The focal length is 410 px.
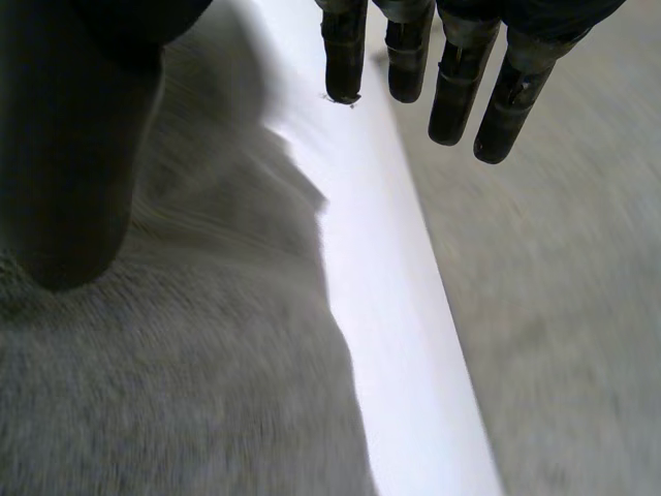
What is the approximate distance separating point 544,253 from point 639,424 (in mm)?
235

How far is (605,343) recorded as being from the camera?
52.3 cm

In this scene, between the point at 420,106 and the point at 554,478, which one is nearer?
the point at 554,478

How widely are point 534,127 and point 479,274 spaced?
0.230 metres

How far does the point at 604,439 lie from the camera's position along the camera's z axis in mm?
515

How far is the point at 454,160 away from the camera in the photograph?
0.658m

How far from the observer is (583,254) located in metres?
0.545

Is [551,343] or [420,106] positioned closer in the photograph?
[551,343]

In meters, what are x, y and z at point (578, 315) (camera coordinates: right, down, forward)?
(0.338, 0.096, 0.542)

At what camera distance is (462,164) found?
651mm

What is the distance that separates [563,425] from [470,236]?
0.945ft

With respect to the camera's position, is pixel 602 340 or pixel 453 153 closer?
pixel 602 340

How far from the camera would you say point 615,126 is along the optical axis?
535 millimetres

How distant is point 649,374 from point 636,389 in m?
0.023

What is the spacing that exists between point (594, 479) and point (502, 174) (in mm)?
427

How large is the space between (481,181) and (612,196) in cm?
17.3

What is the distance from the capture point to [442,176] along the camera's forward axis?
0.668m

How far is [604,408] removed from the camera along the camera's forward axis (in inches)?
20.37

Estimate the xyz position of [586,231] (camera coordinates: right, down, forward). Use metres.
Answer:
(0.350, -0.017, 0.545)

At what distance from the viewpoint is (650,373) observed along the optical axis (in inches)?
19.45

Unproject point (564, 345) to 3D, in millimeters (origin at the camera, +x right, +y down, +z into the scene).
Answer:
(323, 138, 549)
